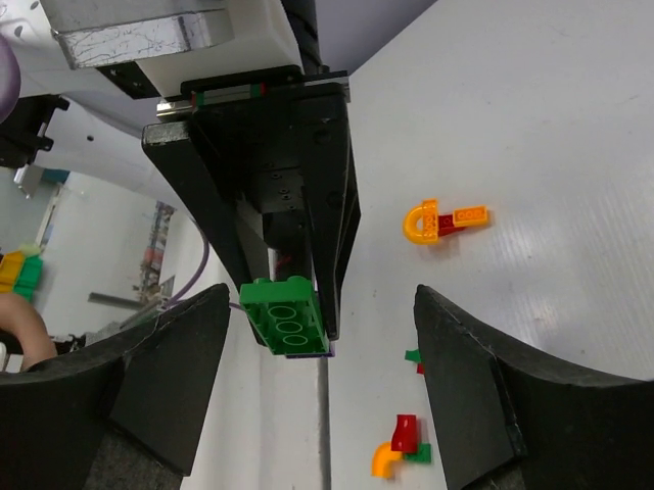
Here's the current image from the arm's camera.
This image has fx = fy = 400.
I'd like the distance from the camera to the surface at (55, 280). Measure in mm. Format: JSON
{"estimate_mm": 2017}

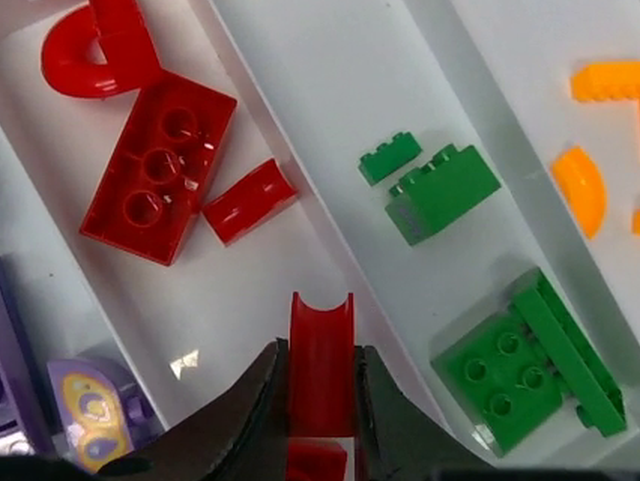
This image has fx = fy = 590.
I'd like the distance from the camera to the surface at (534, 268). Measure in mm. Format: JSON
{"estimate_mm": 239}

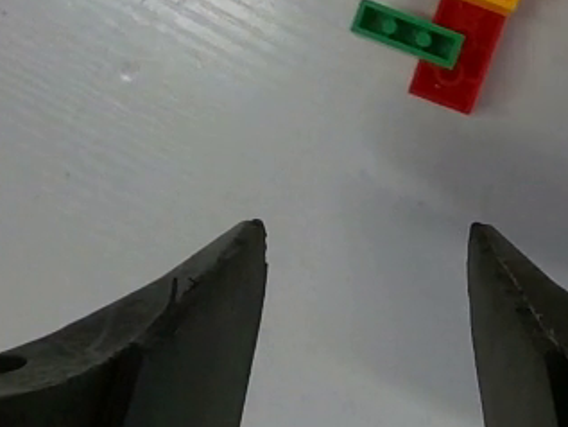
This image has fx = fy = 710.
I'd like the distance from the camera to the surface at (387, 347). Measure in mm. Format: JSON
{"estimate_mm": 216}

